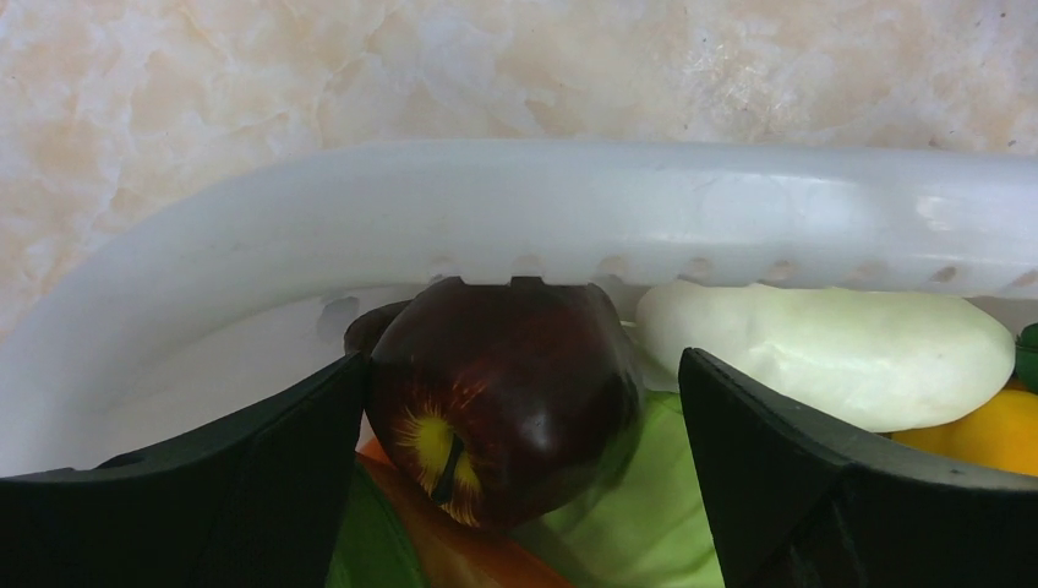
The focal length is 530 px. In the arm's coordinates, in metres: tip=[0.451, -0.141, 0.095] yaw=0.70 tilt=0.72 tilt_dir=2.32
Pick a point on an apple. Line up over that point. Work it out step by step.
Apple: pixel (506, 392)
Going straight down, the gripper lands at: (527, 362)
Gap right in the image ≈ -0.004 m
Gap up in the image ≈ 0.001 m
Image right, in the arm's axes = (cos(yaw), sin(yaw)) = (cos(0.70), sin(0.70)) = (0.765, 0.644)
Image up, in the arm's axes = (-sin(yaw), cos(yaw)) = (-0.644, 0.765)
Move = gap right * image right + gap up * image up = -0.004 * (0.765, 0.644) + 0.001 * (-0.644, 0.765) = (-0.004, -0.002) m
Target = tip + move = (0.451, -0.141) + (-0.004, -0.002) = (0.447, -0.143) m
Length of the move = sqrt((-0.004)^2 + (-0.002)^2) = 0.004 m
Lined up already (within 0.02 m)? 0.004 < 0.02, so yes
